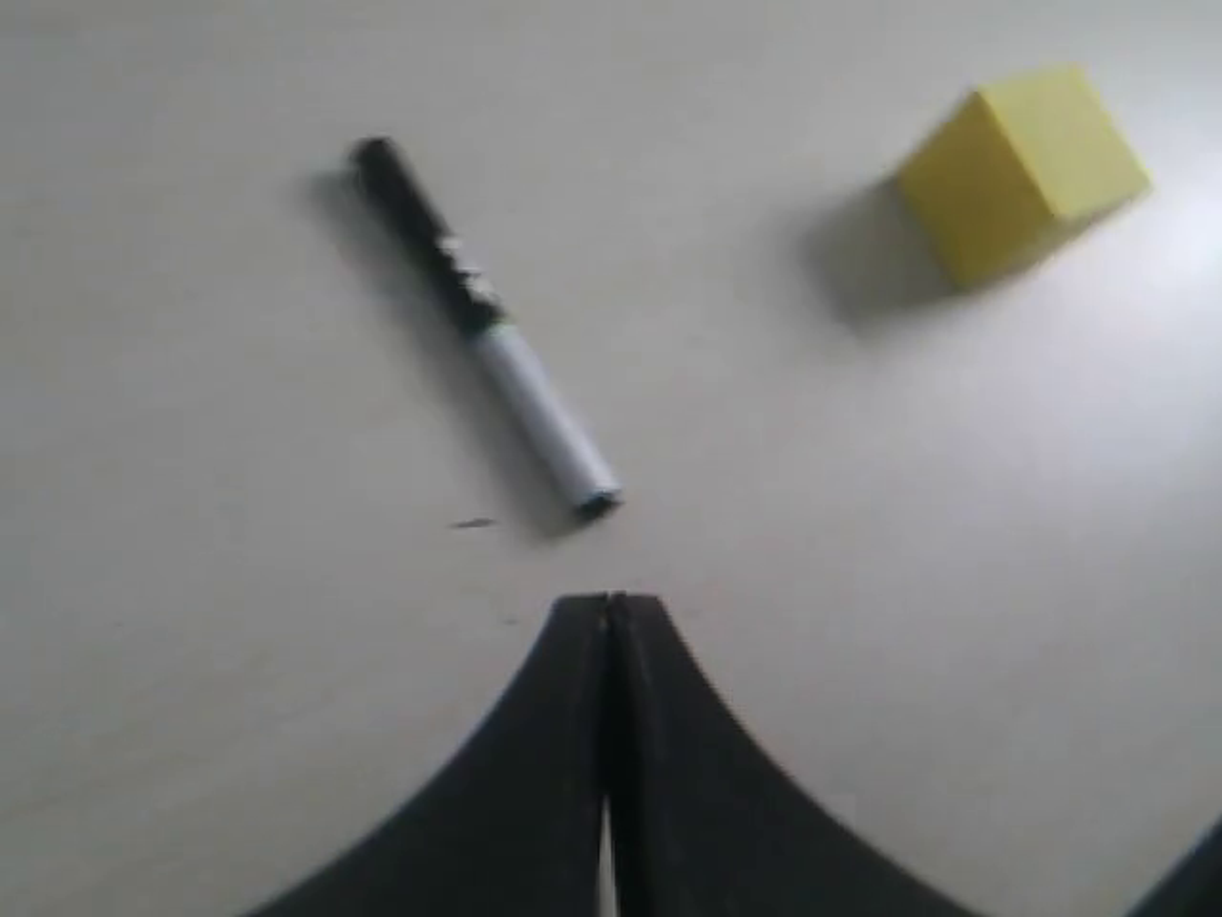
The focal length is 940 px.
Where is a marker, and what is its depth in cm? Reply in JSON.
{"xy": [583, 476], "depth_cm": 31.1}
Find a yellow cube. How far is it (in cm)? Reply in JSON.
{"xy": [1028, 163], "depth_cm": 34.9}
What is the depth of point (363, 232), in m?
0.32
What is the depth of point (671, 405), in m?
0.34
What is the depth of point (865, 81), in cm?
42.8
